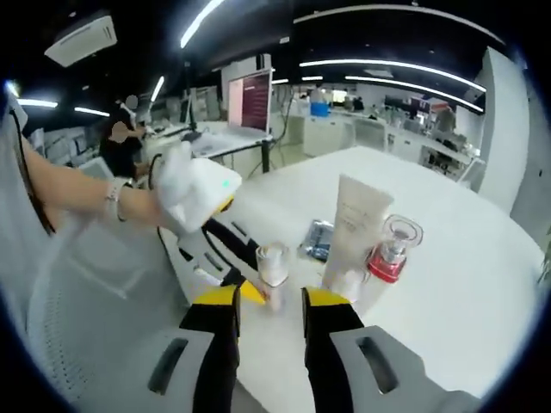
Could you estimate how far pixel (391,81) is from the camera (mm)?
3249

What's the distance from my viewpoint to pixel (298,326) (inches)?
8.3

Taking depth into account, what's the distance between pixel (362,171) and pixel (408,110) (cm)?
459.9

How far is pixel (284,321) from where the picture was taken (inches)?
8.6

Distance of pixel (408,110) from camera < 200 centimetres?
No

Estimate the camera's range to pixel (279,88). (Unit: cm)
440.2

